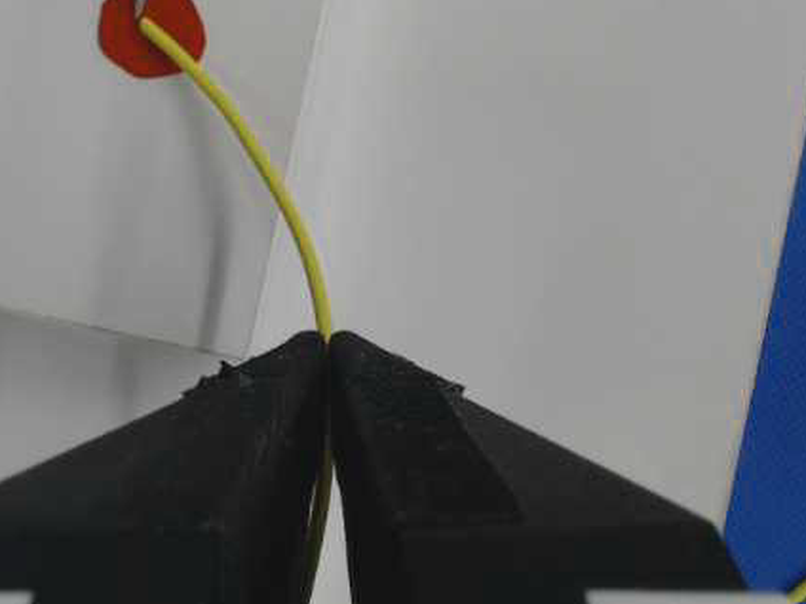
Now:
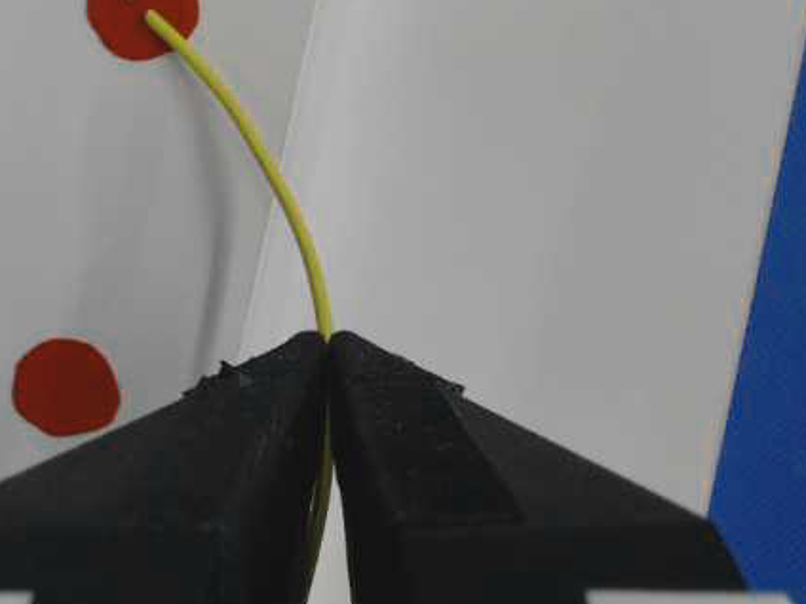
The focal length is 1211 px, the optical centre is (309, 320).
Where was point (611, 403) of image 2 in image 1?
[688, 89]
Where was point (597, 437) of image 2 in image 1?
[674, 124]
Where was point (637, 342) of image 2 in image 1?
[714, 27]
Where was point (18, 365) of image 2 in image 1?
[103, 6]
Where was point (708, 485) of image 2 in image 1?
[785, 175]
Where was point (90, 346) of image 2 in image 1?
out of view
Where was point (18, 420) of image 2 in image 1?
[103, 63]
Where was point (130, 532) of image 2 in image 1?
on the gripper
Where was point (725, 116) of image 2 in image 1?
out of view
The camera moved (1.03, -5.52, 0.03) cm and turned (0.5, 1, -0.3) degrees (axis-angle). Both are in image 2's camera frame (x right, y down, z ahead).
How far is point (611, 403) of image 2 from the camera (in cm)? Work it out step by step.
In image 1: (688, 89)
Lens distortion: small
Without the rotation = (688, 89) rotated by (-0.5, -1, 0.3) degrees = (665, 103)
Disparity in y = 103 − 403 = -300 px
Pixels from centre = 103 − 320 = -217 px
Depth = (focal length × move down − pixels from centre × move ahead) ÷ disparity = (1211 × (-5.52) − (-217) × 0.03) ÷ (-300) = (-6684.72 − (-6.51)) ÷ (-300) = -6678.21 ÷ (-300) = 22.3 cm
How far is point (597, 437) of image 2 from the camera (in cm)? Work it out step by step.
In image 1: (674, 124)
Lens distortion: small
Without the rotation = (674, 124) rotated by (-0.5, -1, 0.3) degrees = (652, 138)
Disparity in y = 138 − 437 = -299 px
Pixels from centre = 138 − 320 = -182 px
Depth = (focal length × move down − pixels from centre × move ahead) ÷ disparity = (1211 × (-5.52) − (-182) × 0.03) ÷ (-299) = (-6684.72 − (-5.46)) ÷ (-299) = -6679.26 ÷ (-299) = 22.3 cm
